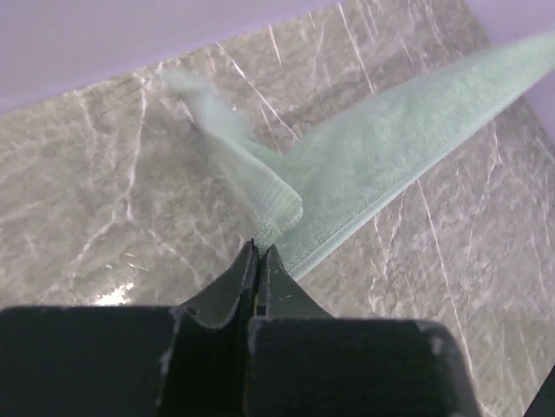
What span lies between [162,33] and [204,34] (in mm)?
58

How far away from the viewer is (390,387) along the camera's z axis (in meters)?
0.030

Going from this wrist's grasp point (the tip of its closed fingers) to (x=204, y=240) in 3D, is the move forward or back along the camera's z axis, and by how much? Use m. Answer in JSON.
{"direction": "forward", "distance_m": 0.245}

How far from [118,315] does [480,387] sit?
24.08 inches

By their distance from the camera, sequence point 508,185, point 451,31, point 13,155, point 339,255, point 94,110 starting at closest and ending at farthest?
point 13,155
point 94,110
point 339,255
point 508,185
point 451,31

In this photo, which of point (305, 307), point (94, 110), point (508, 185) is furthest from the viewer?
point (508, 185)

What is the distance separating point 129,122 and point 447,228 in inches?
19.07

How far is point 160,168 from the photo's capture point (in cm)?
39.4

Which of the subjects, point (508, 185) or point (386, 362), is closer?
point (386, 362)

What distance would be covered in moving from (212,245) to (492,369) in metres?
0.464

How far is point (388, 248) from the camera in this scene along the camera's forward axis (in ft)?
1.604

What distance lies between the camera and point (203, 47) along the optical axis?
17.69 inches

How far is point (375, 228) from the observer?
1.603 feet

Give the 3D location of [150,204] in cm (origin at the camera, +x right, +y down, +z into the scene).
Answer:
(-14.2, -0.7, 38.1)

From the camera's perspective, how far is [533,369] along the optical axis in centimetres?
54.0

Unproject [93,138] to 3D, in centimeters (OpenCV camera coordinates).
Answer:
(-20.3, -8.0, 37.4)

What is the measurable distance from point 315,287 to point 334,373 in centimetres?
41.4

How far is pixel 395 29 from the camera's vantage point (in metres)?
0.600

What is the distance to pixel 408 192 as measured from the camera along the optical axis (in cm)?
52.7

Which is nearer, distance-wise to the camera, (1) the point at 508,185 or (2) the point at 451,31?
(1) the point at 508,185

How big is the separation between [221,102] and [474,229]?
45.3 cm

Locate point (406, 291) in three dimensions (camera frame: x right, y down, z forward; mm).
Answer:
(186, 115, 483)

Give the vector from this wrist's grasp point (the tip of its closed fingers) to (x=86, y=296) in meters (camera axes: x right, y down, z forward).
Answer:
(-0.185, 0.069, 0.189)

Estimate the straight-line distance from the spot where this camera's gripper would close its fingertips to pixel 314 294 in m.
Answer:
0.299

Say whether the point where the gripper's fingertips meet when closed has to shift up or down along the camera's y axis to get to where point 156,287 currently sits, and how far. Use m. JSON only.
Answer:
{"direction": "down", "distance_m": 0.065}

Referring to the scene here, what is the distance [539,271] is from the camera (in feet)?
1.964

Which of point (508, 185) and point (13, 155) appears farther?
point (508, 185)
